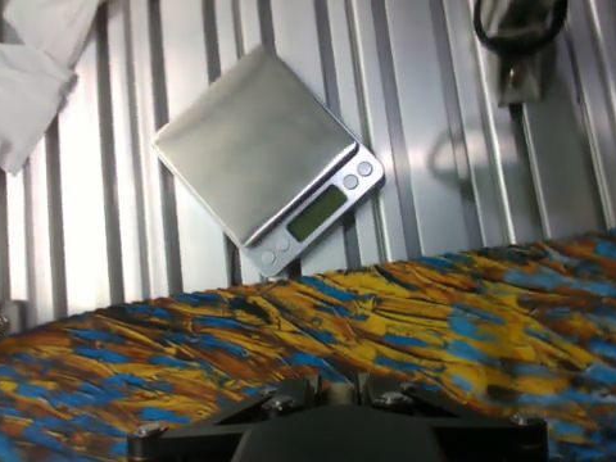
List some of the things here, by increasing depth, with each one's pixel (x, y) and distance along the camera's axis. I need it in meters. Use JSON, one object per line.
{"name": "metal latch", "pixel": [520, 35], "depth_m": 0.347}
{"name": "silver digital scale", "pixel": [268, 161], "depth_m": 0.372}

